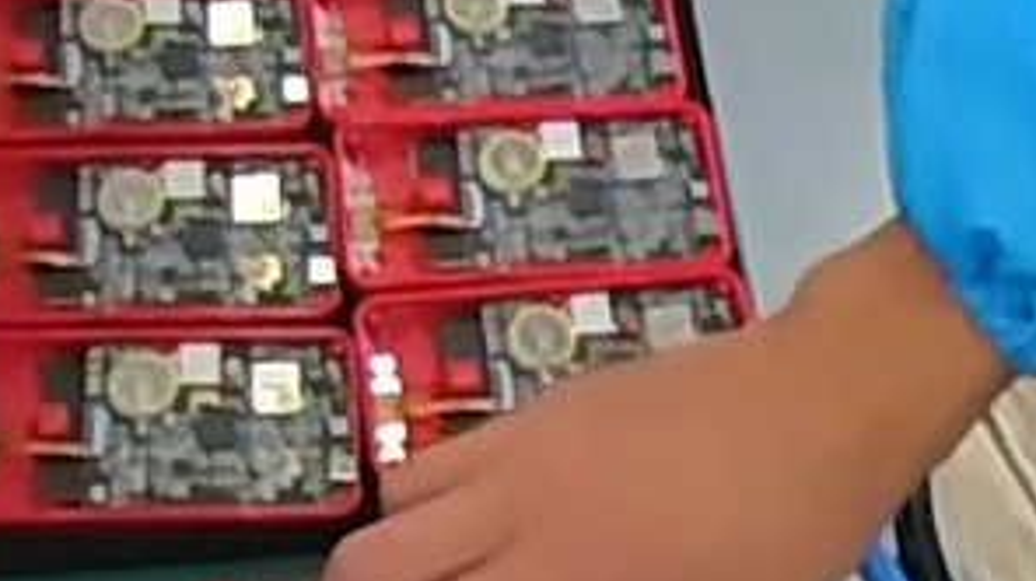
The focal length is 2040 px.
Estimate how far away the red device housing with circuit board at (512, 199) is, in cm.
66.3
